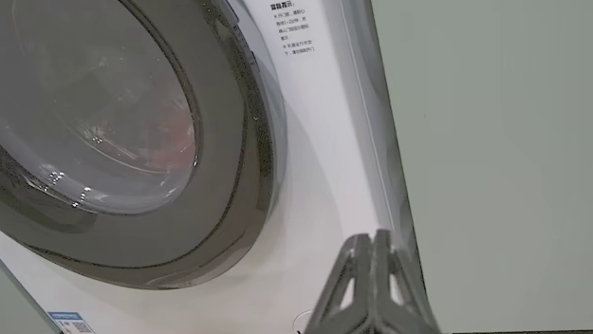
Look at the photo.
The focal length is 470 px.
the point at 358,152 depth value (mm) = 478
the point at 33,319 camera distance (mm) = 858
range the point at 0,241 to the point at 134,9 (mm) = 481
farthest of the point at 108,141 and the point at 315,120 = point at 108,141
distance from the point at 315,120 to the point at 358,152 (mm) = 56
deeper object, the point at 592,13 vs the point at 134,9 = point at 134,9
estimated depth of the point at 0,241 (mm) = 738
